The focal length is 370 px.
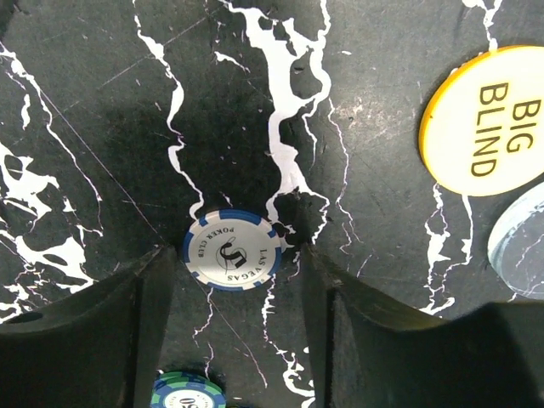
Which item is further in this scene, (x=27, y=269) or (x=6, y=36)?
(x=27, y=269)

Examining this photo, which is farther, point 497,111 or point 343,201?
point 343,201

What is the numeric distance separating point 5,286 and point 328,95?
6.22 inches

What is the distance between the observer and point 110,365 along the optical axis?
3.17 inches

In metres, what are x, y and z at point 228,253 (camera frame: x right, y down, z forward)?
(-0.018, 0.020, 0.150)

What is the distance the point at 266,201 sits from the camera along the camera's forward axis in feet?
0.457

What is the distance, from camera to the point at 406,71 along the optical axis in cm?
11.7

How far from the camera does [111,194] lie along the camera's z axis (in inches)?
5.30

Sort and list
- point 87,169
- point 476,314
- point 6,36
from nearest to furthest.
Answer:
point 476,314 < point 6,36 < point 87,169

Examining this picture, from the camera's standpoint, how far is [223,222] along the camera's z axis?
0.466 ft

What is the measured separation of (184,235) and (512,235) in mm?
129

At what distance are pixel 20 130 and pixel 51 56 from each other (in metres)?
0.029

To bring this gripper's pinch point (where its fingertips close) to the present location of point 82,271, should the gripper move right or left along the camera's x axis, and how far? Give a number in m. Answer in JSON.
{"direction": "left", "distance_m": 0.066}

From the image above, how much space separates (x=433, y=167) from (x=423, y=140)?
0.011 m

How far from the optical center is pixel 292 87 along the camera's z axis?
11.8 centimetres

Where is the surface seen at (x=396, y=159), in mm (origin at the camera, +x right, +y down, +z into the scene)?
(44, -16, 133)

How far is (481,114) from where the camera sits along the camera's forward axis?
0.392 ft

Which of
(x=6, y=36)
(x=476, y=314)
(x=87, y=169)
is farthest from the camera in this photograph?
(x=87, y=169)

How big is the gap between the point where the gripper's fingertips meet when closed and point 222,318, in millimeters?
42

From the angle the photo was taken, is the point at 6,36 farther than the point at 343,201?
No

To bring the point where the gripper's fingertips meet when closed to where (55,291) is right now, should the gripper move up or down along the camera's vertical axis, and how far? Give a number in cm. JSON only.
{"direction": "down", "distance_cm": 2.0}

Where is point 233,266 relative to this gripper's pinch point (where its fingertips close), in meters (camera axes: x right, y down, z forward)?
(-0.001, 0.007, 0.005)

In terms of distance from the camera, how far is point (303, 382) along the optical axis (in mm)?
200

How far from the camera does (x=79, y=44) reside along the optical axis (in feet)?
0.353

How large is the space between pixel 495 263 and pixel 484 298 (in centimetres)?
2.4

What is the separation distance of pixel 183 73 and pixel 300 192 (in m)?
0.058

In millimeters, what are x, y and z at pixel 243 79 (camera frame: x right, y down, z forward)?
(-9, -39, 116)
